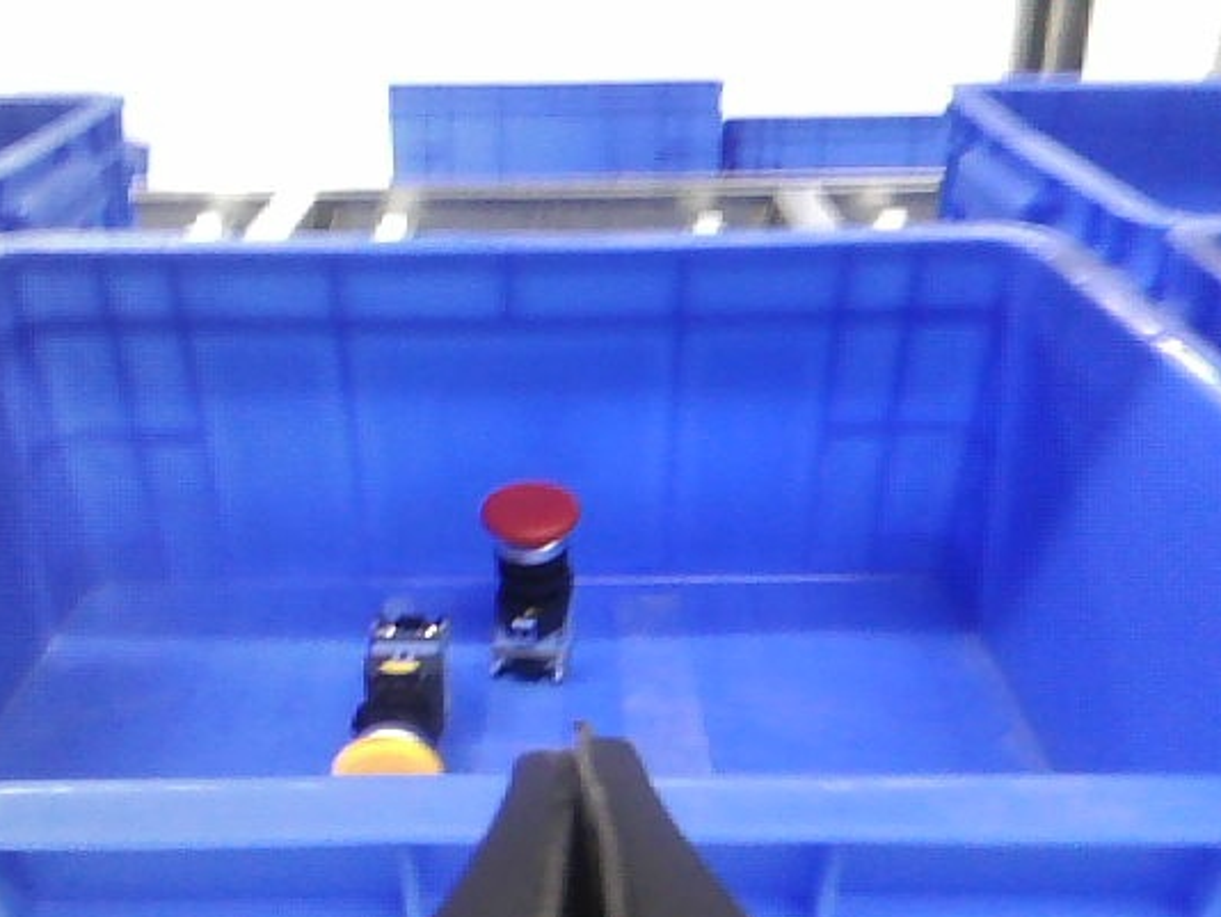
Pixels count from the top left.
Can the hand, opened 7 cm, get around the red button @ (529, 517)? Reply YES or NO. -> YES.
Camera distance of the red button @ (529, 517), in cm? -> It's 42.8 cm away.
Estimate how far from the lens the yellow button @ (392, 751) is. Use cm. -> Around 38.5 cm.
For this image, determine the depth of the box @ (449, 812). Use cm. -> 17.8 cm.
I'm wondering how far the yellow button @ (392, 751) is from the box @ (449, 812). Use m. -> Around 0.213 m.
